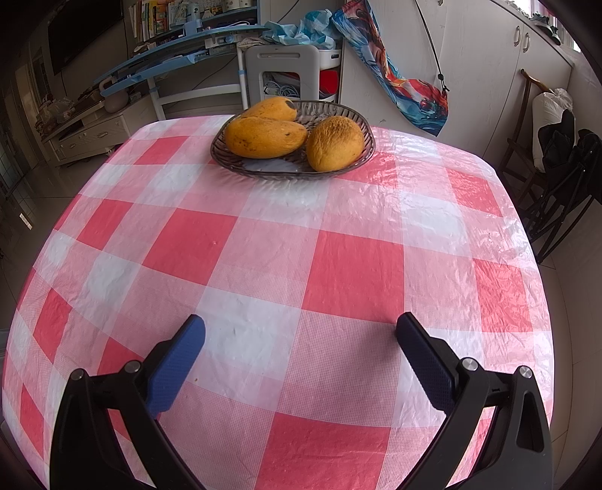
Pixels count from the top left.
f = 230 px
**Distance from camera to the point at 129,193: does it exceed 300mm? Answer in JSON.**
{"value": false}

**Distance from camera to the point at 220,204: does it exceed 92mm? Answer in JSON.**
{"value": true}

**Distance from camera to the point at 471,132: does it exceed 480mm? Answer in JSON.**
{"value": true}

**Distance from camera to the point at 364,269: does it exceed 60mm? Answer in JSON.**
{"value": true}

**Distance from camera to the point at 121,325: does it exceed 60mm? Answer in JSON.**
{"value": true}

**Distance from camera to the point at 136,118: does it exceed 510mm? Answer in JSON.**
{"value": true}

